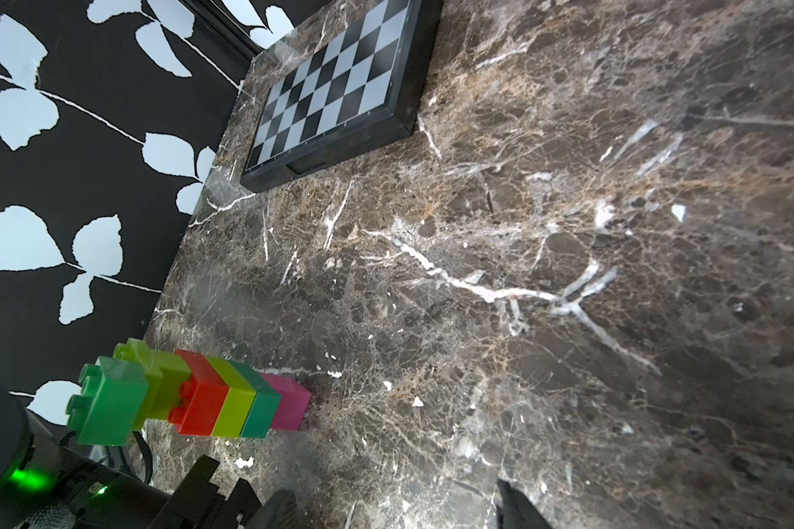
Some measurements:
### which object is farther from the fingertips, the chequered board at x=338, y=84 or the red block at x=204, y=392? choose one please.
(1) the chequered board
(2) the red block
1

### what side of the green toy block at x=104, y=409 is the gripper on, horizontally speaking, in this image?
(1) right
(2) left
1

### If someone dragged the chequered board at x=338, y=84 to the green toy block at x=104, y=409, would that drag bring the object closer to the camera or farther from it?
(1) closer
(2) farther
1

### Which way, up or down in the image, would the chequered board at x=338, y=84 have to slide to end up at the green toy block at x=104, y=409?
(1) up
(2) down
2

